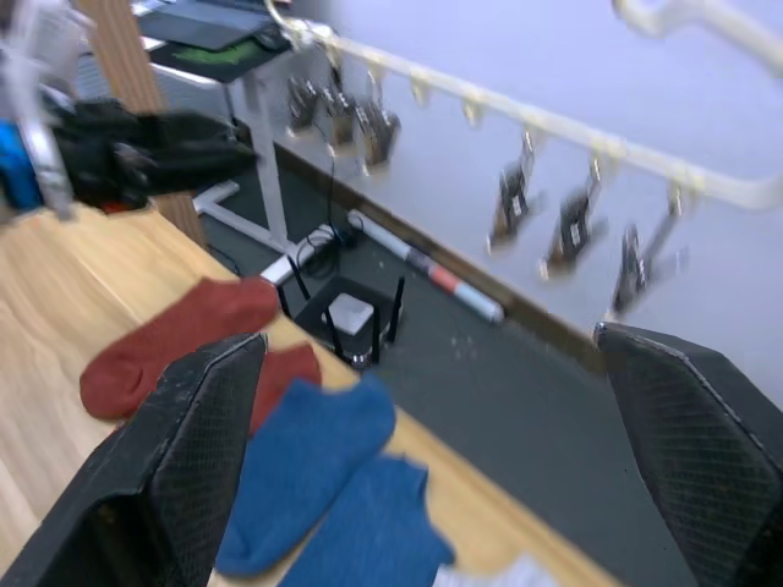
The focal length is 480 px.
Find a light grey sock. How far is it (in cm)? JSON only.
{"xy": [526, 569], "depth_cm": 31.1}
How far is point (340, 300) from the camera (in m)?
1.200
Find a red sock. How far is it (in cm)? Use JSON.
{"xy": [215, 311], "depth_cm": 45.0}
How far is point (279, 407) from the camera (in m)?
0.378
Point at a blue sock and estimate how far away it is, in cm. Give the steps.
Pixel: (319, 434)
Opposite edges: (255, 437), (330, 503)
Apparent size = sqrt((330 - 255)**2 + (503 - 437)**2) = 100 px
Real size ~ 7.5 cm
Distance = focal length * real size / apparent size = 480 * 7.5 / 100 = 36.0 cm
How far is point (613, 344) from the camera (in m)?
0.101
